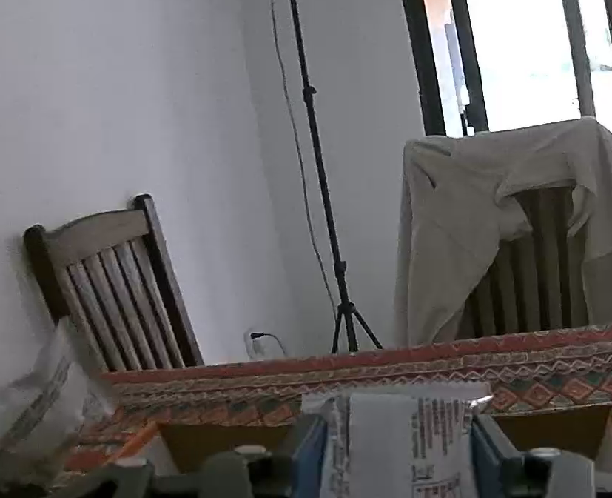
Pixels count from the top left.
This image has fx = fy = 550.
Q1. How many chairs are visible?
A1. Two chairs are visible.

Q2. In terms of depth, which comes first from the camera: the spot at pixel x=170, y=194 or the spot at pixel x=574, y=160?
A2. The spot at pixel x=574, y=160.

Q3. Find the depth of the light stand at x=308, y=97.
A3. It's about 1.678 m away.

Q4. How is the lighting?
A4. The room is rather dim, while the window is bright and overexposed.

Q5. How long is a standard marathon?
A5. About 42.2 kilometres

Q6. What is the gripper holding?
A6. It seems to be holding a whitish plastic packet with printed text on it.

